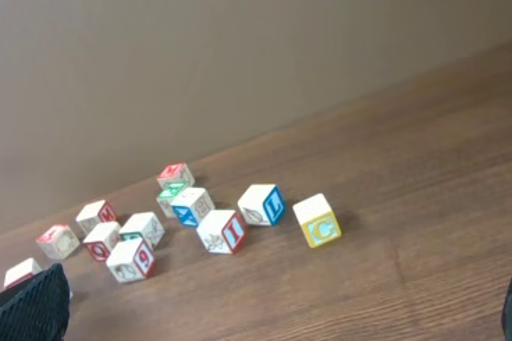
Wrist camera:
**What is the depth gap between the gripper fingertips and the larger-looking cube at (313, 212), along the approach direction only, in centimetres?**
25.1 cm

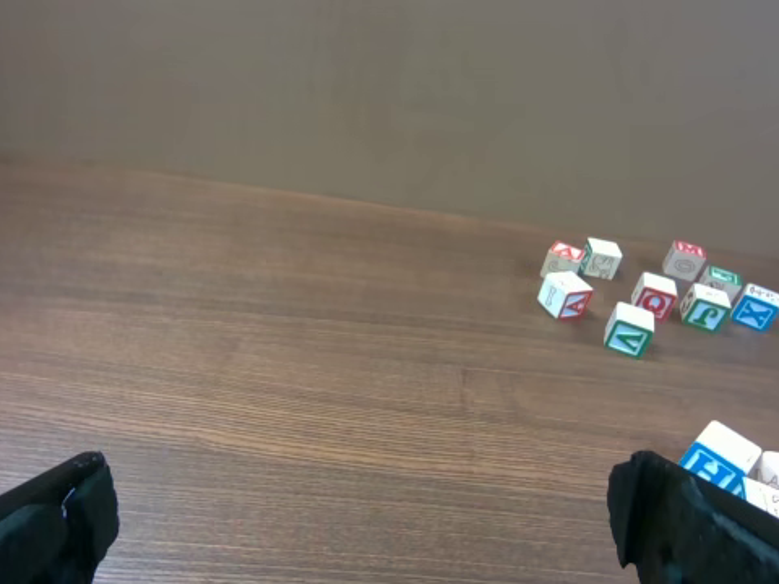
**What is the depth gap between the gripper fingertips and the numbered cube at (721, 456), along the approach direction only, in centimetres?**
16.1 cm

